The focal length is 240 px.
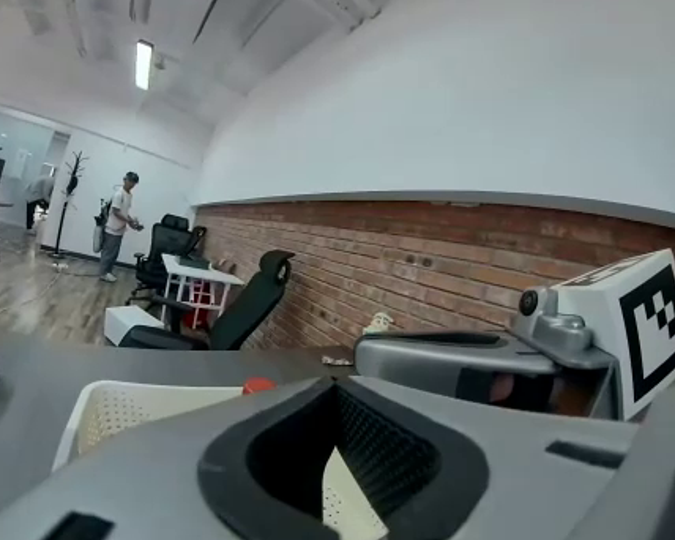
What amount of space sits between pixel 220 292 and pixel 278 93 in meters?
1.948

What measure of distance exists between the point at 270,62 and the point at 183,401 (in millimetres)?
3266

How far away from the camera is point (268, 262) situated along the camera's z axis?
124.9 cm

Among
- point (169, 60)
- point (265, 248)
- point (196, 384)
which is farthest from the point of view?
point (169, 60)

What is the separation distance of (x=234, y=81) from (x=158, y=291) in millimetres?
2928

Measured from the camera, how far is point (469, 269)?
0.755 meters

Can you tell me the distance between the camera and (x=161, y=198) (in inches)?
143.55

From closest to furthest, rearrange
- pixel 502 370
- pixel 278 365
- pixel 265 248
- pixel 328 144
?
pixel 502 370, pixel 278 365, pixel 328 144, pixel 265 248

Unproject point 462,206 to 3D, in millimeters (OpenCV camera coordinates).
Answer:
(457, -229, 798)

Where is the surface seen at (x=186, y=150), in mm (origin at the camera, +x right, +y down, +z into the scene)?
(-2839, -2243, 3736)

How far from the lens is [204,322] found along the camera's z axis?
2391 mm

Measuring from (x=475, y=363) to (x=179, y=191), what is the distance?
16.526 feet

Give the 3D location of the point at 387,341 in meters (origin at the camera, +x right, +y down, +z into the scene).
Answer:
(0.027, 0.040, 0.128)

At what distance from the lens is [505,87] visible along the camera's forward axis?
1.922 feet

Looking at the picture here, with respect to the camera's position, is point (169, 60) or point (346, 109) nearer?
point (346, 109)

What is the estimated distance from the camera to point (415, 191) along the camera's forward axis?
2.637ft

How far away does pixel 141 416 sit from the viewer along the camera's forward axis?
0.757 ft

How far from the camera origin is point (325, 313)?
1192mm

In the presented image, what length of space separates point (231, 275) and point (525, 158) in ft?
6.930

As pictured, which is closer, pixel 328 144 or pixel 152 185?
pixel 328 144

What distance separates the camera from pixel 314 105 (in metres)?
1.391

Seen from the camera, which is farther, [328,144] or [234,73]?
[234,73]

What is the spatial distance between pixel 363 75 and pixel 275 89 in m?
1.455
